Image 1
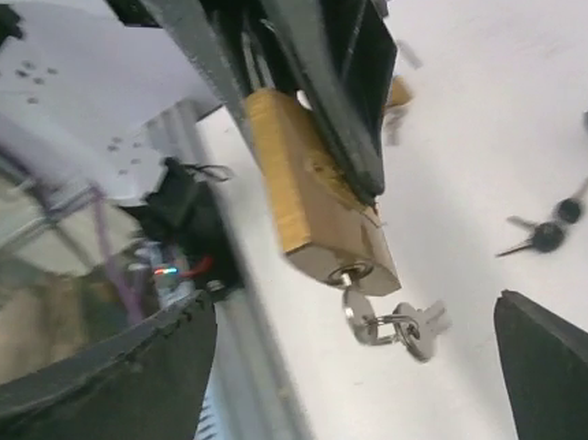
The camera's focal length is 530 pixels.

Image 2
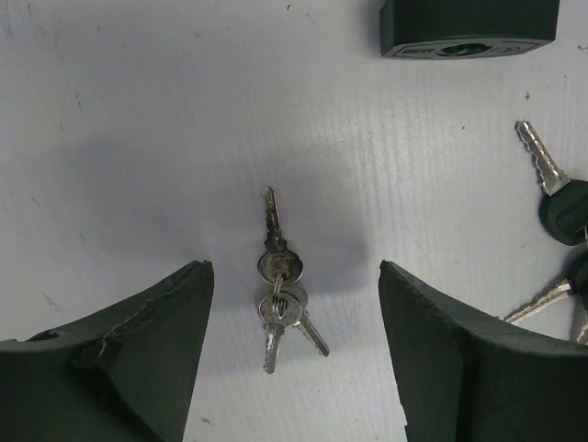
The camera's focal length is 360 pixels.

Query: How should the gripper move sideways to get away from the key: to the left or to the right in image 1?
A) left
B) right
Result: A)
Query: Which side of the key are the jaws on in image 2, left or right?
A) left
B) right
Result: A)
